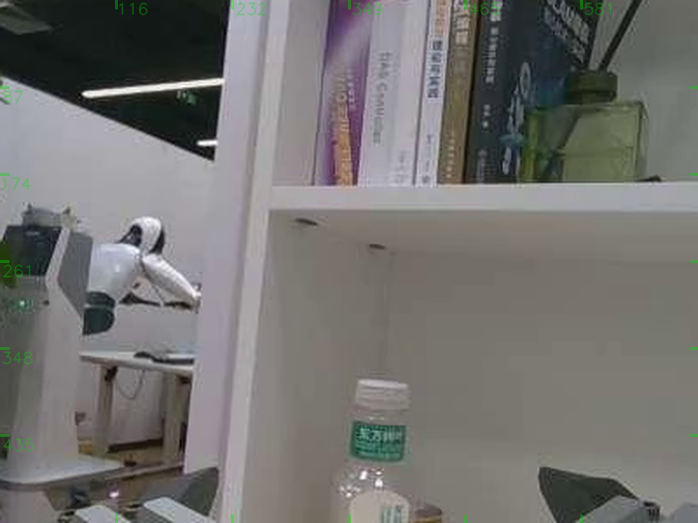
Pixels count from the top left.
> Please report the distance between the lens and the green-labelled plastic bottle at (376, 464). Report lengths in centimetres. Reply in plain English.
49.2 centimetres.
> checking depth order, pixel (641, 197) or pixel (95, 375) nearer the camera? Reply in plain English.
Pixel (641, 197) is closer.
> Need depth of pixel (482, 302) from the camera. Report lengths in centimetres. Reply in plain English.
Pixel (482, 302) sits about 69.5 centimetres away.
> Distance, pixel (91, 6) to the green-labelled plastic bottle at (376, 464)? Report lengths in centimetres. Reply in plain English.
700.8 centimetres or so.
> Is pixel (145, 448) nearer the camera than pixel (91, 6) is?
yes
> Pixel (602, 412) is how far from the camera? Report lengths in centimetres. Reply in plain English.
Roughly 63.1 centimetres.
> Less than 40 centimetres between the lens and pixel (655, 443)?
no
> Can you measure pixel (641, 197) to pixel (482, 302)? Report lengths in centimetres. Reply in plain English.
Approximately 29.1 centimetres.
